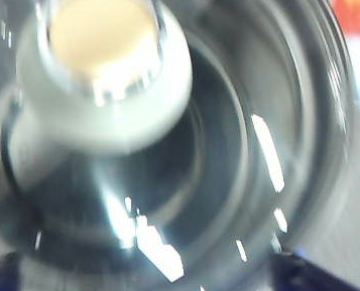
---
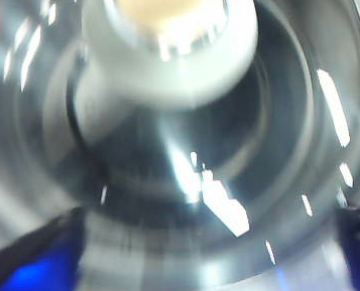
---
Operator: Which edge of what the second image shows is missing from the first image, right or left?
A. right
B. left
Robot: B
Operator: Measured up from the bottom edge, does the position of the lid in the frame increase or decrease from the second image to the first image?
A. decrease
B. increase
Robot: A
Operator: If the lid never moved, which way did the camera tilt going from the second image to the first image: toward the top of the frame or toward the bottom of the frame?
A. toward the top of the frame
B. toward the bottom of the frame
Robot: A
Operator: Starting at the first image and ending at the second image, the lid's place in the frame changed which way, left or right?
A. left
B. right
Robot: B
